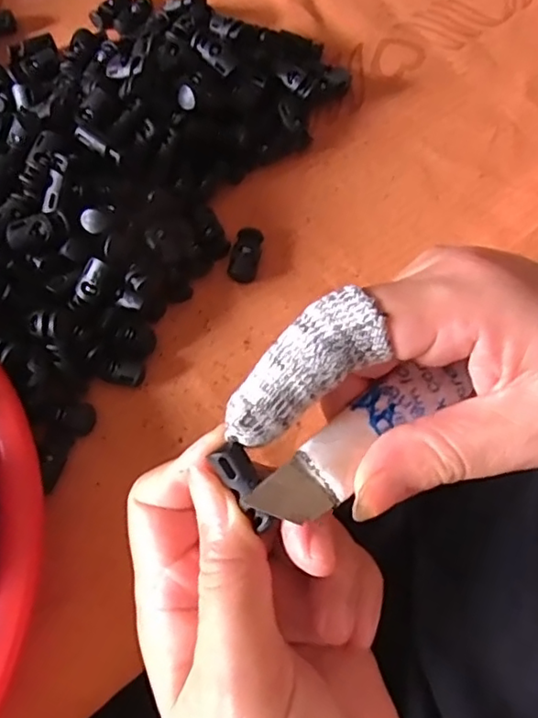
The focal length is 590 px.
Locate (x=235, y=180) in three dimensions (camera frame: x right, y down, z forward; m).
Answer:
(-0.018, -0.095, 0.315)

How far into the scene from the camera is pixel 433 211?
32.4 centimetres

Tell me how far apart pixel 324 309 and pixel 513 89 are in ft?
0.900

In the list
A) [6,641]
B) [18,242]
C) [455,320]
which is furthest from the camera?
[18,242]

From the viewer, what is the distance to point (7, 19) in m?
0.342

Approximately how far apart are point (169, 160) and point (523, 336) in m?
0.193

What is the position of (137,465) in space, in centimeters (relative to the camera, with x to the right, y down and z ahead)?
(-5.8, 4.7, 26.1)

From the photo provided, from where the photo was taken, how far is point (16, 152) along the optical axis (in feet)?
0.872

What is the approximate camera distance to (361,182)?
1.079 ft

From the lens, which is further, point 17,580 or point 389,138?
point 389,138

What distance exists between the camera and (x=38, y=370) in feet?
0.823

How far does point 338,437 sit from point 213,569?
52mm

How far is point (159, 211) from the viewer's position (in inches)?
11.10

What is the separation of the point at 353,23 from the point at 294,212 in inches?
5.61

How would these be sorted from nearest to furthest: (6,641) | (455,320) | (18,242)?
(455,320), (6,641), (18,242)

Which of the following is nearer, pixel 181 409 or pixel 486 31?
pixel 181 409

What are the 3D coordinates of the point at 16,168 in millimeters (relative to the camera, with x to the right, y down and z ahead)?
(-115, -87, 266)

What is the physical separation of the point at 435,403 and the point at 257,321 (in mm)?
117

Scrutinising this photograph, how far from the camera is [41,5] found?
0.357m

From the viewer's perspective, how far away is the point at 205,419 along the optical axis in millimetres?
268

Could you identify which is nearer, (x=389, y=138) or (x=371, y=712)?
(x=371, y=712)

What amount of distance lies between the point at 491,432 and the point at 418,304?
1.62 inches

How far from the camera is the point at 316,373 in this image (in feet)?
0.533
